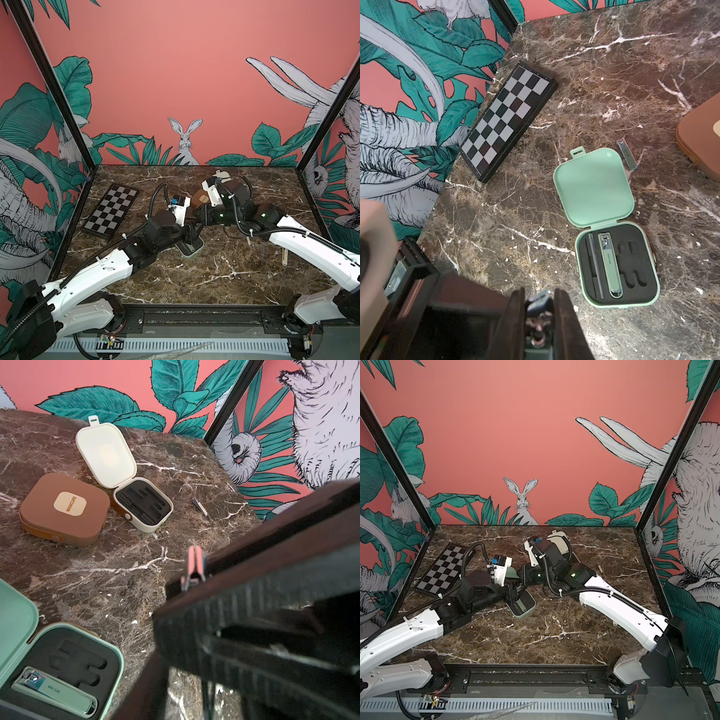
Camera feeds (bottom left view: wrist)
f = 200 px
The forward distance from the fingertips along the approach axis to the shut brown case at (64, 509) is 23.4cm.
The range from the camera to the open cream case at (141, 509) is 41.5cm.
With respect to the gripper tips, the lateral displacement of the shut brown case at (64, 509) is 21.3cm to the left.
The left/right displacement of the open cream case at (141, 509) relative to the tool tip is 12.4cm to the left.
